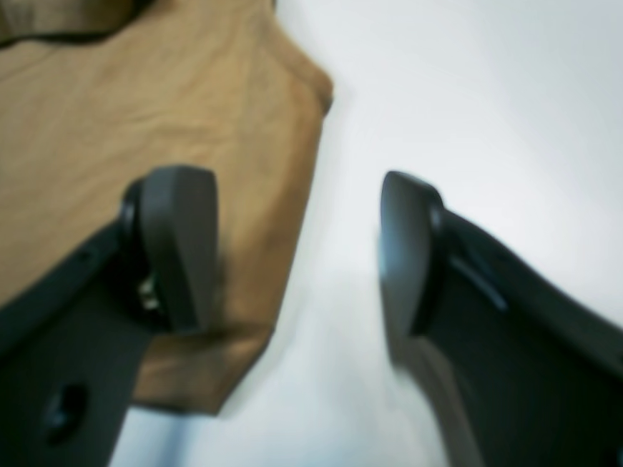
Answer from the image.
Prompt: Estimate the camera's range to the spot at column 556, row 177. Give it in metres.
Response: Roughly 0.131 metres.

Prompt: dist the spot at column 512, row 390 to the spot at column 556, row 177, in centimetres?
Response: Looks like 8.9 centimetres.

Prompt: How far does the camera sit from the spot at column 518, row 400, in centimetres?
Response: I'd estimate 6.8 centimetres.

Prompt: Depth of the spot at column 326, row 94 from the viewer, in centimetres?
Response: It's roughly 16.5 centimetres from the lens.

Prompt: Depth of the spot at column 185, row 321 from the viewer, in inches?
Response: Somewhere near 3.6 inches.

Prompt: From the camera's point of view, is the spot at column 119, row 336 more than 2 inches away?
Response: yes

